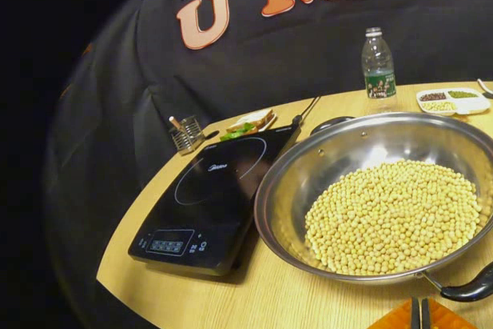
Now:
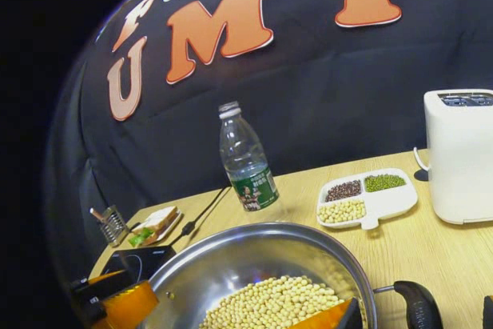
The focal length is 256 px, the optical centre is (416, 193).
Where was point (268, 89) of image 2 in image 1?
[363, 26]
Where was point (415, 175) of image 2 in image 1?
[483, 94]
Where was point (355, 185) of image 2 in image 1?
[441, 94]
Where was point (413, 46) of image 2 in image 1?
[482, 8]
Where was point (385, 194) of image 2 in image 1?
[466, 100]
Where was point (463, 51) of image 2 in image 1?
out of view
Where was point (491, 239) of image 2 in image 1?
out of view
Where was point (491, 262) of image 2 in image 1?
out of view
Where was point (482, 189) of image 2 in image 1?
out of view
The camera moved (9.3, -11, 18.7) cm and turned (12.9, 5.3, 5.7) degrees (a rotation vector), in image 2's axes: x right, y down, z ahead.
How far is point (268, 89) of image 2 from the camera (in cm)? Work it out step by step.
Match in image 1: (363, 26)
Lens distortion: too large to triangulate
Depth ≈ 49.7 cm
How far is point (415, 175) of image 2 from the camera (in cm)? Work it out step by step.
Match in image 1: (483, 94)
Lens distortion: too large to triangulate
Depth ≈ 47.1 cm
